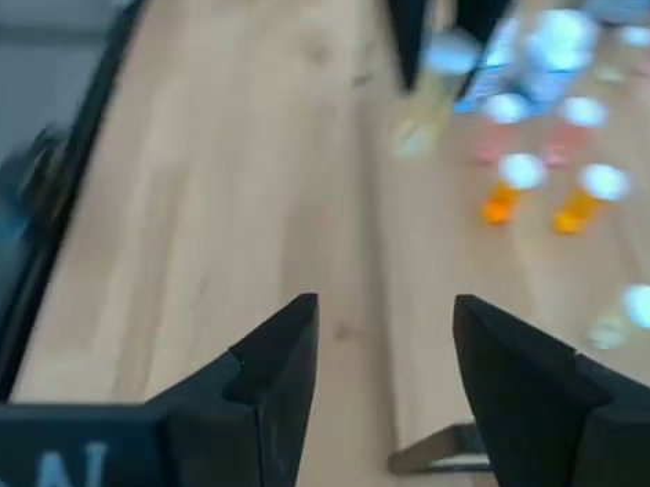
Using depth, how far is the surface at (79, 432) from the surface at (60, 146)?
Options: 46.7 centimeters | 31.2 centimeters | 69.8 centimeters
46.7 centimeters
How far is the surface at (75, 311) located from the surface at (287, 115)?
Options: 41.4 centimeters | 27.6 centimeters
27.6 centimeters
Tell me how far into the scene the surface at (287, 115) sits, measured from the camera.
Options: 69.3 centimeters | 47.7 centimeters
47.7 centimeters
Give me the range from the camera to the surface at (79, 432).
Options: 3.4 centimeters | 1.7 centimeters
3.4 centimeters
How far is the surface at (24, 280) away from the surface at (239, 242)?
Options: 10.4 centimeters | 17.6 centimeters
17.6 centimeters
